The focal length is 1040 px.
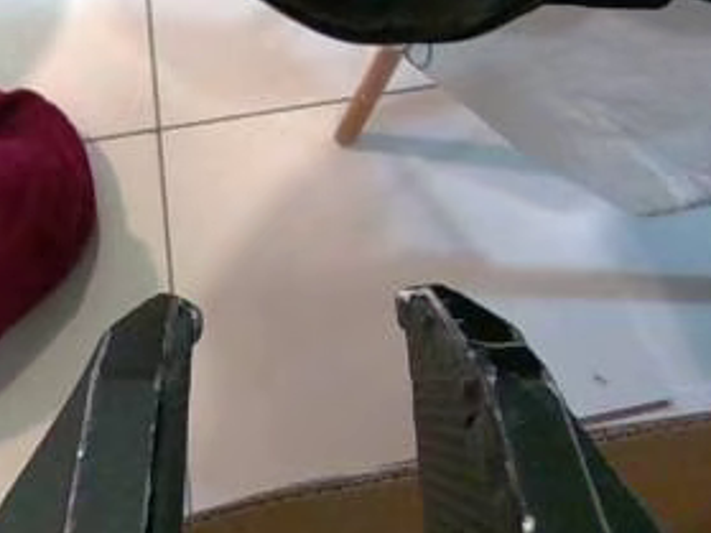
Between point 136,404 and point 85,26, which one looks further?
point 85,26

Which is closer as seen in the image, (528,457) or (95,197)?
(528,457)

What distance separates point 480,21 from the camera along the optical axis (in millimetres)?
471

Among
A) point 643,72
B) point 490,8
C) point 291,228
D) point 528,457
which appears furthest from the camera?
point 291,228

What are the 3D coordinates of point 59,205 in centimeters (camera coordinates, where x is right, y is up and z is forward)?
(-25.5, 5.3, 87.5)

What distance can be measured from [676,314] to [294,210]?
333mm

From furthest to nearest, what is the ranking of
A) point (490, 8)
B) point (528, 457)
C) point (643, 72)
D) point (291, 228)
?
point (291, 228) > point (643, 72) > point (490, 8) > point (528, 457)

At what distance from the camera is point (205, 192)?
0.961 m

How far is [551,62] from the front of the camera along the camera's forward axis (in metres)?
0.649

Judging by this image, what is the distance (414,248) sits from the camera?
927mm

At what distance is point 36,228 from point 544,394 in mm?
811

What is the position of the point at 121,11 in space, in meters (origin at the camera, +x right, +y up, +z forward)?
(-0.248, 0.270, 1.071)

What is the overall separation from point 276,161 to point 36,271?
0.247m

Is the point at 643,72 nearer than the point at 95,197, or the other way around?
the point at 643,72

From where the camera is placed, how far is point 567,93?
26.34 inches

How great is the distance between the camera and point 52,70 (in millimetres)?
1036

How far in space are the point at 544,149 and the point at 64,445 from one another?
66.6cm

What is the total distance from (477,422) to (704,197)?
2.236 feet

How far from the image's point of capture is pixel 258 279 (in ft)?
3.011

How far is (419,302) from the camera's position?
0.117 metres

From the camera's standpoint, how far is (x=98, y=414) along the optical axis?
8.1cm

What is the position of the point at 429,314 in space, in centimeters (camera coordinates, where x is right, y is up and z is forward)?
(0.8, -0.5, 11.2)

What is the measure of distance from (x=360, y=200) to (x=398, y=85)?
0.441 ft
